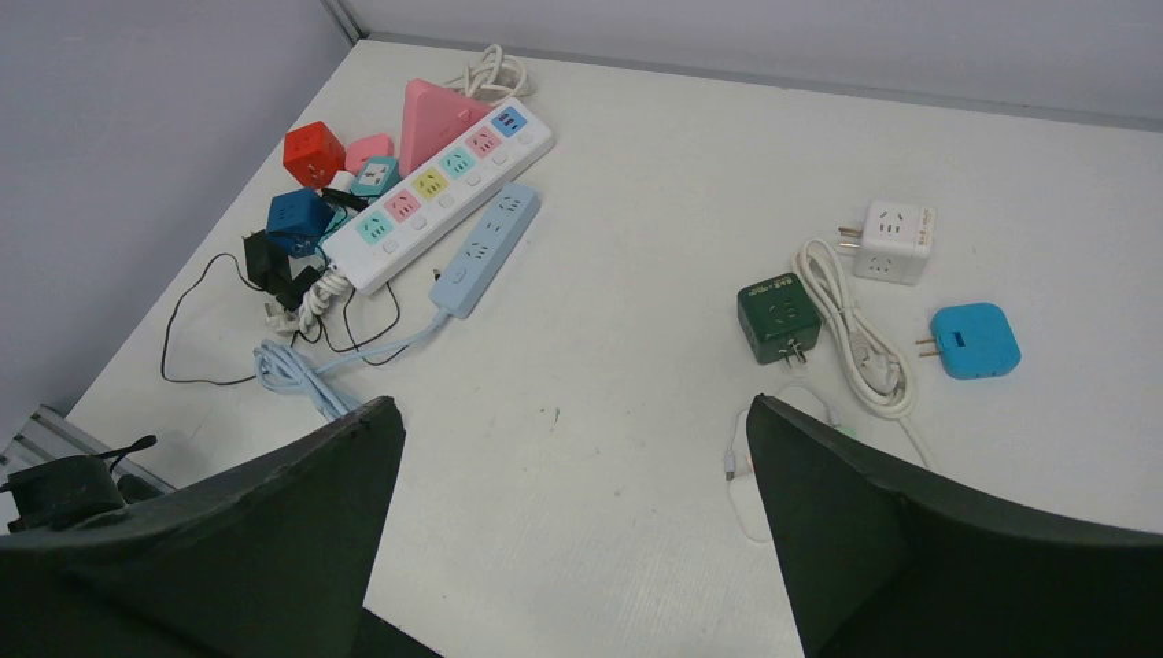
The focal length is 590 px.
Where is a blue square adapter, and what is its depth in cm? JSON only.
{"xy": [971, 329], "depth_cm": 50.4}
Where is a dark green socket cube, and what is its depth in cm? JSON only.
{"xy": [776, 309], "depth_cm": 51.3}
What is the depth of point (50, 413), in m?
0.75
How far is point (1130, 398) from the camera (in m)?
0.47
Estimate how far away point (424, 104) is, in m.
0.69
